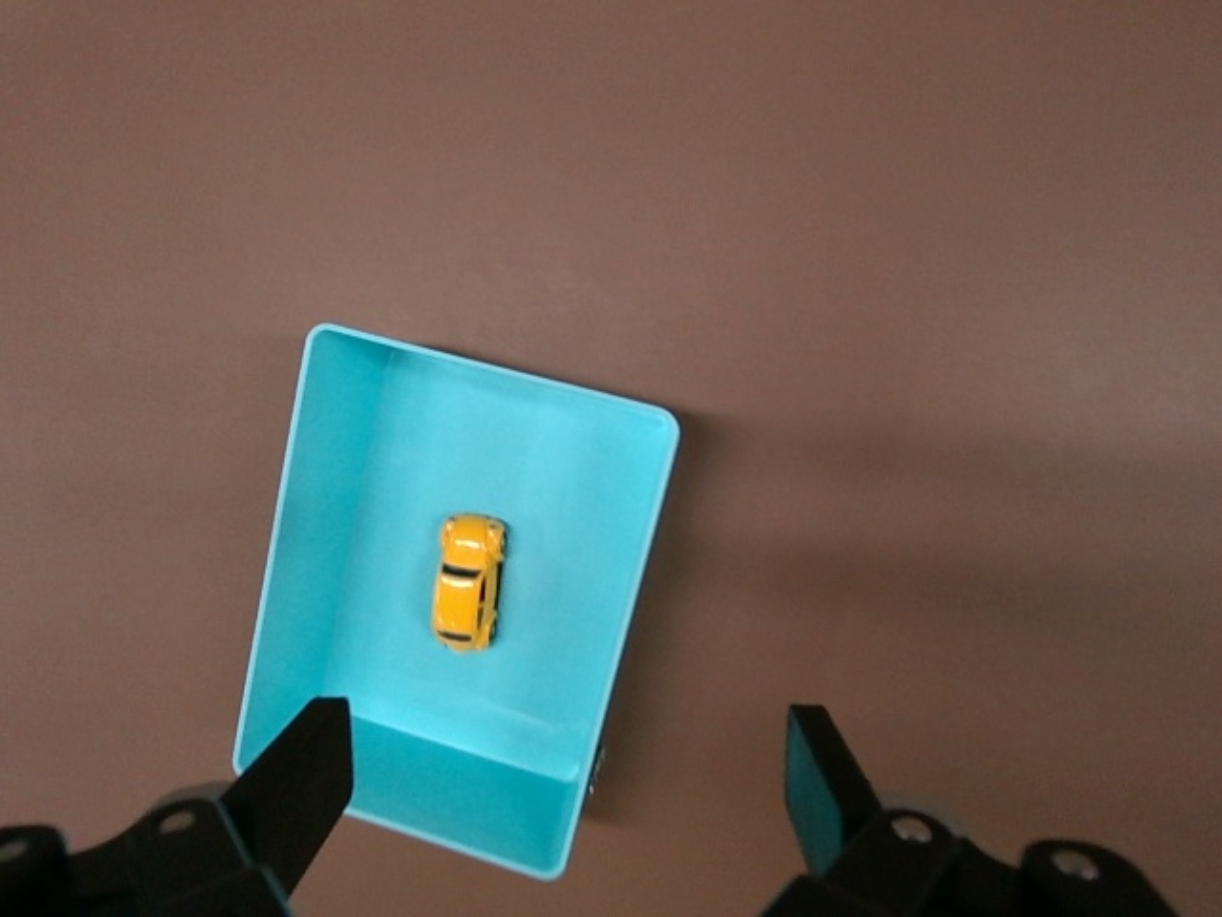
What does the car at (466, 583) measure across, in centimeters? Somewhere near 4.6 cm.
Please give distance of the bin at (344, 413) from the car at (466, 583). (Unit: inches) About 5.9 in, straight-line.
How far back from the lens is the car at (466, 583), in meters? It's 0.538 m away.
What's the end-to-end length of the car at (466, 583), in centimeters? 10.3 cm.
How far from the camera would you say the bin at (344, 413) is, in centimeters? Somewhere near 52.6 cm.
